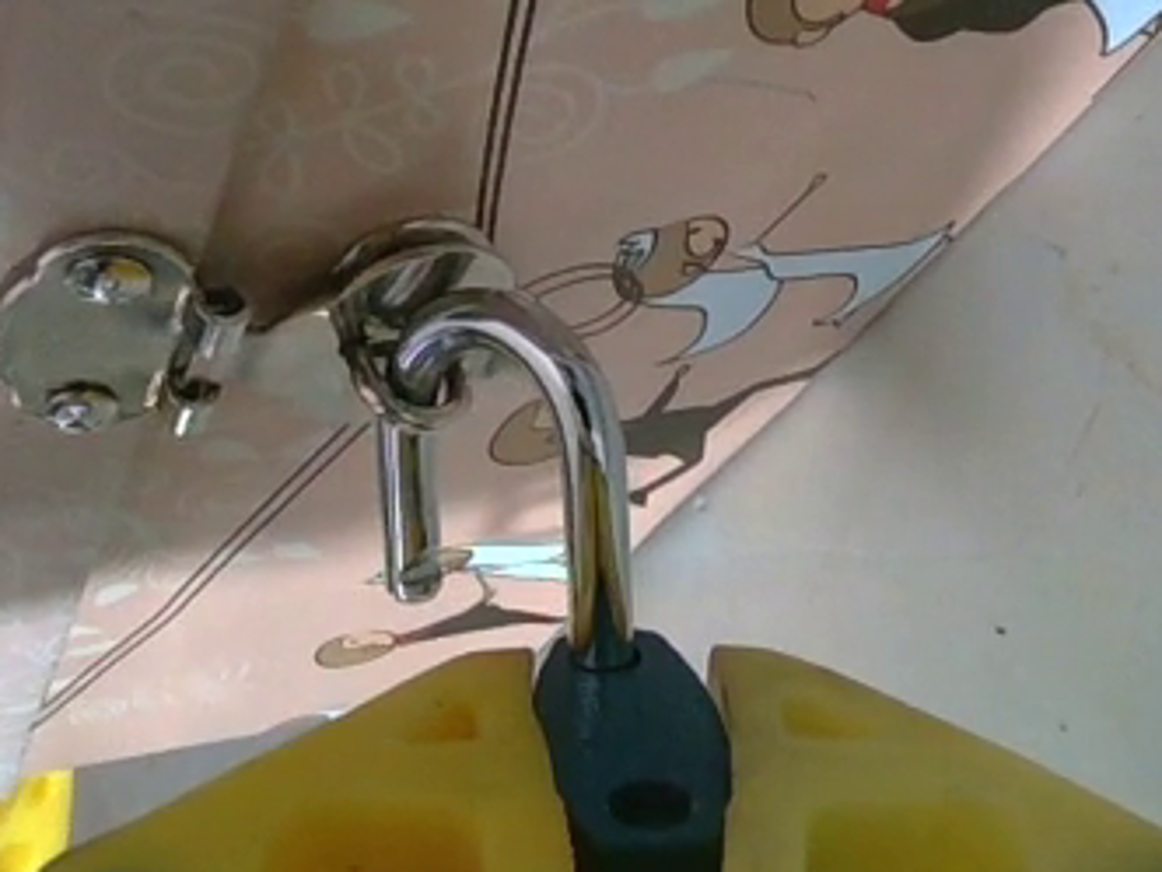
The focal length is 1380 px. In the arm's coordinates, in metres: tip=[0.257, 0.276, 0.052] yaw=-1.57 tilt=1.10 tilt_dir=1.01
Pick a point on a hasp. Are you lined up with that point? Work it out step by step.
Hasp: at (376, 302)
Spot straight below the gripper: (1082, 650)
Gap right in the image ≈ -0.013 m
Gap up in the image ≈ 0.029 m
Image right, in the arm's axes = (cos(yaw), sin(yaw)) = (cos(-1.57), sin(-1.57)) = (0.001, -1.000)
Image up, in the arm's axes = (-sin(yaw), cos(yaw)) = (1.000, 0.001)
Move = gap right * image right + gap up * image up = -0.013 * (0.001, -1.000) + 0.029 * (1.000, 0.001) = (0.029, 0.013) m
Target = tip + move = (0.257, 0.276) + (0.029, 0.013) = (0.286, 0.289) m
Distance to move = sqrt(0.029^2 + 0.013^2) = 0.032 m
Lined up (within 0.02 m)? 0.032 >= 0.02, so no
